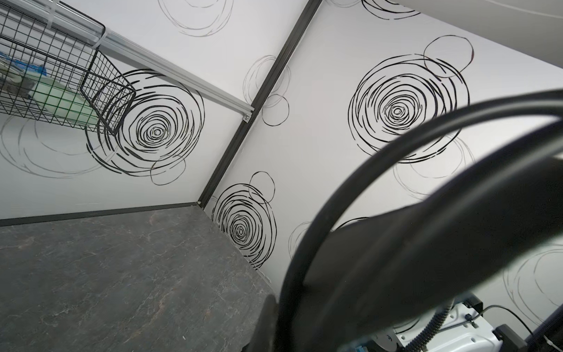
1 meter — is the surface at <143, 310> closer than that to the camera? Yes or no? yes
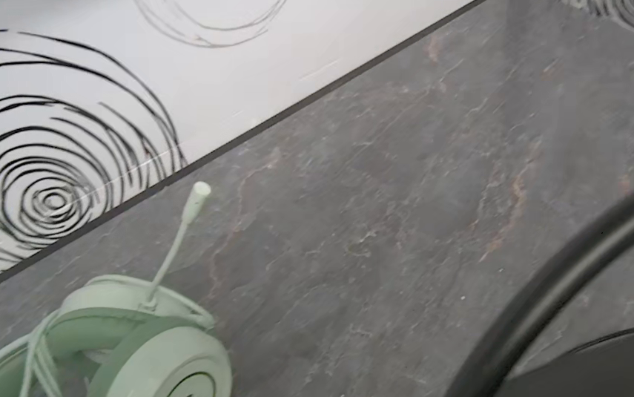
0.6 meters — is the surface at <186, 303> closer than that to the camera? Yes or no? yes
